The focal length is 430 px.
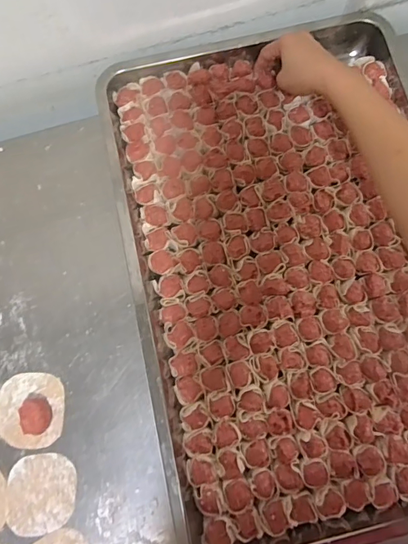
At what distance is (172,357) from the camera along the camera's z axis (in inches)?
19.79

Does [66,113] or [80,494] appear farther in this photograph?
[66,113]

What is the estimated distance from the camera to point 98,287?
55.3 cm

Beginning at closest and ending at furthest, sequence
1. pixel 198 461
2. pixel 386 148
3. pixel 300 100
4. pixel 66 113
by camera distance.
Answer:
pixel 386 148, pixel 198 461, pixel 300 100, pixel 66 113

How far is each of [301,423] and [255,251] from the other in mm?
197

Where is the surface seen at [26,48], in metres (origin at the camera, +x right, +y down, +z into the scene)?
(-0.207, -0.264, 0.497)

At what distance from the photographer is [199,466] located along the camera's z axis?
47.8cm

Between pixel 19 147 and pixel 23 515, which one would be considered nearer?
pixel 23 515

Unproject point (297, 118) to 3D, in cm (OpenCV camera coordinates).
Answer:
(12.1, -19.9, 52.6)

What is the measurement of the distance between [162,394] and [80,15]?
16.77 inches

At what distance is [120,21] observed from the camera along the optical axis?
1.584ft

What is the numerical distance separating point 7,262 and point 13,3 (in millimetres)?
298

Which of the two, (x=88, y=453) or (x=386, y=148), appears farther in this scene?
(x=88, y=453)

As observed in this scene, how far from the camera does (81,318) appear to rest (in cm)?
54.9

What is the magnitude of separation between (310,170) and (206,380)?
0.280 m

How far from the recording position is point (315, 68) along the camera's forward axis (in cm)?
43.4

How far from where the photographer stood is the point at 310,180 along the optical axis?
1.695ft

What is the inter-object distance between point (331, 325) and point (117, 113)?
1.235 feet

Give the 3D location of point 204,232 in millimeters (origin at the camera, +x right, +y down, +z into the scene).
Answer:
(1, -50, 517)

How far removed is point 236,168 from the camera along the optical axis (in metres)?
0.522

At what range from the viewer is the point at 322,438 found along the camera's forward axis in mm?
474

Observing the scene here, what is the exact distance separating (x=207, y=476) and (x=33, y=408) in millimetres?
211

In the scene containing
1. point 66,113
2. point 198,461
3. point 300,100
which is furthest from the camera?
point 66,113
